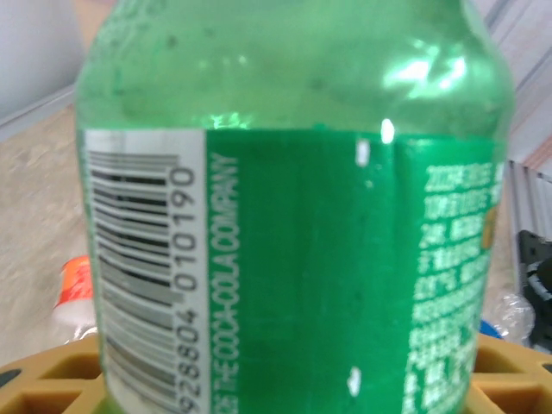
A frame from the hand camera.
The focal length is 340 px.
(1) pixel [80, 306] or the green bottle @ [293, 216] nearer to camera
Reply in plain English.
Solution: The green bottle @ [293, 216], by the look of it.
(2) pixel [59, 98] or pixel [340, 197] nearer to camera
Reply in plain English.
Solution: Pixel [340, 197], by the look of it.
(3) pixel [14, 312] or pixel [534, 260] nearer to camera
Reply in plain English.
Solution: Pixel [14, 312], by the look of it.
(4) pixel [498, 306] or pixel [505, 279] nearer to camera
Reply in plain English.
Solution: Pixel [498, 306], by the look of it.
